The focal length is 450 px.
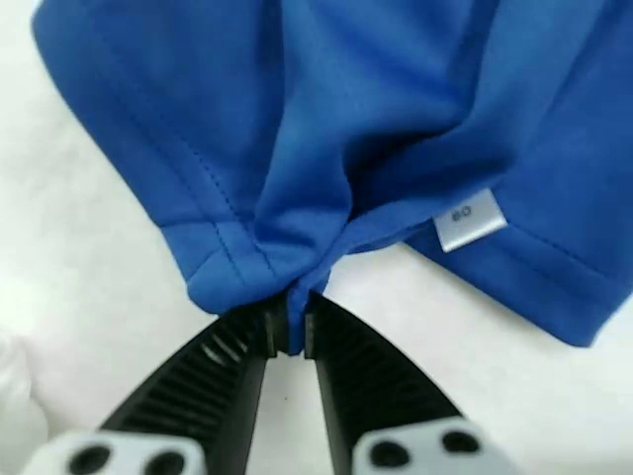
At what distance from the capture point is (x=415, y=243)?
0.12 metres

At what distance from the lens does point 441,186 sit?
11.2cm

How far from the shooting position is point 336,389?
0.09 metres

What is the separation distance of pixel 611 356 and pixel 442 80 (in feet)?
0.30

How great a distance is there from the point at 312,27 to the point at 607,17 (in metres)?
0.07

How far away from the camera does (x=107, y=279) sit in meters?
0.15

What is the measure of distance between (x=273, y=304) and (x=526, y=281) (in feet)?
0.22

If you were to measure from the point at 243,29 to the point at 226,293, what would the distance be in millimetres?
68

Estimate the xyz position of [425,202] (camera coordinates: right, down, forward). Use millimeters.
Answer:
(28, -9, 113)

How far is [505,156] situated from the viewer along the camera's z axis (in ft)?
0.35

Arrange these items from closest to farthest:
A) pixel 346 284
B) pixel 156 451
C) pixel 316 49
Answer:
1. pixel 156 451
2. pixel 316 49
3. pixel 346 284

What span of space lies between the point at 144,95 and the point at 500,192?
3.81 inches

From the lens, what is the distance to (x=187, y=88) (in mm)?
118

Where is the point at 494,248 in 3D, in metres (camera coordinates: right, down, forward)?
(0.047, 0.003, 0.119)

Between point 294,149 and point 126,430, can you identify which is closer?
point 126,430

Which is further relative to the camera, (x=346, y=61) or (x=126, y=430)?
(x=346, y=61)

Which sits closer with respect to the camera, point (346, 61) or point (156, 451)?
point (156, 451)

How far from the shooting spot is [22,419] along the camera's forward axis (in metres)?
0.15

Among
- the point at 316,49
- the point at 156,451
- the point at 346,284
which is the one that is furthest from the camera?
the point at 346,284

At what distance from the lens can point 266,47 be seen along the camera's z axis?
11.3cm

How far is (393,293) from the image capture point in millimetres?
133

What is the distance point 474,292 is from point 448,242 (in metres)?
0.02

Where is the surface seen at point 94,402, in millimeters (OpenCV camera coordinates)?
(-84, 62, 170)
